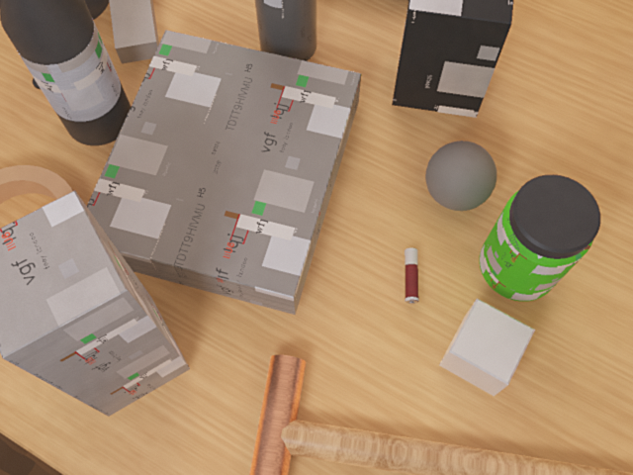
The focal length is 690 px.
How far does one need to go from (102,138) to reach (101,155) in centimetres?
1.6

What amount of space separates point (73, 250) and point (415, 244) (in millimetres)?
294

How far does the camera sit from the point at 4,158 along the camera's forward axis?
605 millimetres

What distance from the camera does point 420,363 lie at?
1.751ft

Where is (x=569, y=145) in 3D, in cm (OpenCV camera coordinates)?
(22.0, -8.0, 60.8)

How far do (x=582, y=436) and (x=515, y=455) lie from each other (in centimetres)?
6.0

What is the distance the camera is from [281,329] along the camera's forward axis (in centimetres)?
54.4

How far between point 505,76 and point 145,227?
0.350 meters

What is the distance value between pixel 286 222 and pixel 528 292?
0.191 m

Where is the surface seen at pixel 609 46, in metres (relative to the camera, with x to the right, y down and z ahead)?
(0.273, -0.178, 0.649)

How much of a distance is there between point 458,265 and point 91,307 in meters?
0.313

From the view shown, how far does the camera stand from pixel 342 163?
60.2 cm

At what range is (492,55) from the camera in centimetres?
54.0

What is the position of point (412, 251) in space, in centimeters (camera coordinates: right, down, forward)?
(7.7, 1.2, 55.8)

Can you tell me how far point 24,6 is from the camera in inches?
18.15

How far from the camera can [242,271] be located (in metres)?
0.515

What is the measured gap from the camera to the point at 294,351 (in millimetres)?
537

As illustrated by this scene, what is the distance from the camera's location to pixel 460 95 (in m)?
0.593
